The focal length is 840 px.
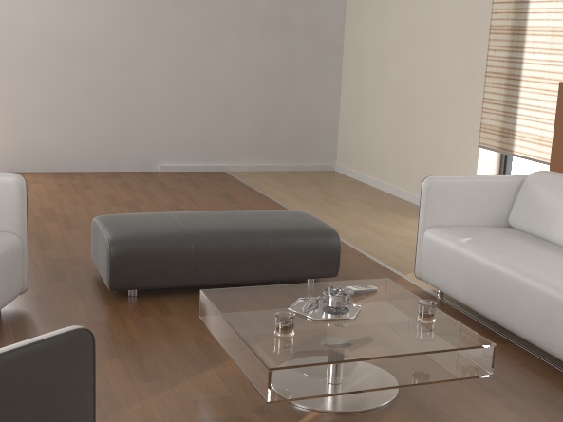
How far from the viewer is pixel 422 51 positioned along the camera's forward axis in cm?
723

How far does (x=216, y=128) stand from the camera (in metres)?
8.50

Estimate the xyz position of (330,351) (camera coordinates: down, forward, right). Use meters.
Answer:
(0.50, 2.97, 0.18)

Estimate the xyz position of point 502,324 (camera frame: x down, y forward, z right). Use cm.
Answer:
(55, 400, 107)

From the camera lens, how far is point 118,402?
126 inches

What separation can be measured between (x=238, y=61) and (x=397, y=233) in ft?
10.1

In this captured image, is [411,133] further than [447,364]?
Yes

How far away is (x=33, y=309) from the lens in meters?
4.20

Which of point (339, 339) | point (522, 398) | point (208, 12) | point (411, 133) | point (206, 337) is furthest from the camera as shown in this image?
point (208, 12)

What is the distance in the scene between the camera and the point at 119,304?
4320 mm

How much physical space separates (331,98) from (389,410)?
5.97m

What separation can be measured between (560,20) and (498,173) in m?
1.45

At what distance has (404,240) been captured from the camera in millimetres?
5993

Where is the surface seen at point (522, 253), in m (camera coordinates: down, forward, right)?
(0.22, 4.17, 1.22)

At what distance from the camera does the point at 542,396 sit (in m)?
3.38

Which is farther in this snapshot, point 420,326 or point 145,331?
point 145,331

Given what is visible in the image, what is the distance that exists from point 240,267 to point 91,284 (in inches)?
32.2

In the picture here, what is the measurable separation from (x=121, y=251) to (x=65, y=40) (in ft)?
13.5

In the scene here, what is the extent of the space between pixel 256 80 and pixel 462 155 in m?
2.67

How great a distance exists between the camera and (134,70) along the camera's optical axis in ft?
26.6

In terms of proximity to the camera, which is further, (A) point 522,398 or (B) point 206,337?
(B) point 206,337

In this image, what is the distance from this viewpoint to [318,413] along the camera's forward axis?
315cm

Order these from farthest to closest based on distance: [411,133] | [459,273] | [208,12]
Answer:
1. [208,12]
2. [411,133]
3. [459,273]
